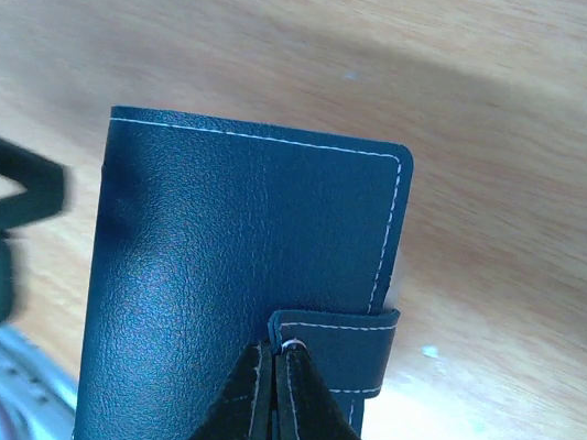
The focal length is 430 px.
Prompt: Find the real distance, not the image one, between the spot at pixel 299,334 and the spot at pixel 540,350. [centimeters] No need to be exact. Format: JSON
Response: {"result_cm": 11}

Prompt: How far apart, point to point, are the spot at pixel 507,90 and the spot at pixel 436,53, in centimeters? No need to be exact. Format: JSON
Response: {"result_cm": 3}

Prompt: Out of the spot at pixel 29,30 and the spot at pixel 507,90, which one is the farther away? Format: JSON
Response: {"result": "spot at pixel 29,30"}

Prompt: Can you tell if the spot at pixel 338,311 is closer to the camera than the spot at pixel 436,53? Format: JSON
Response: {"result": true}

Prompt: Between the spot at pixel 299,334 and the spot at pixel 493,158, which is further from where the shot was taken? Format: JSON
Response: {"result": "spot at pixel 493,158"}

